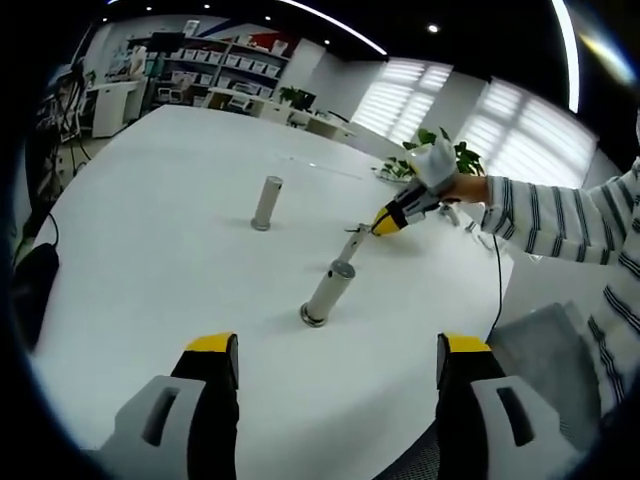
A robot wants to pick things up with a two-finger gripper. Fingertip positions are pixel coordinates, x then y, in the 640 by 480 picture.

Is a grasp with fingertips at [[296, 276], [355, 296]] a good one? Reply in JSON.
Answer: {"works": true}

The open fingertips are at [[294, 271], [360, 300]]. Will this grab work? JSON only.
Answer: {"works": true}

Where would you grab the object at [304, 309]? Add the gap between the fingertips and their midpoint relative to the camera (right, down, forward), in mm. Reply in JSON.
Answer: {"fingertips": [[306, 287], [345, 295]], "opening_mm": 36, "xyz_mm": [-6, 40, 172]}

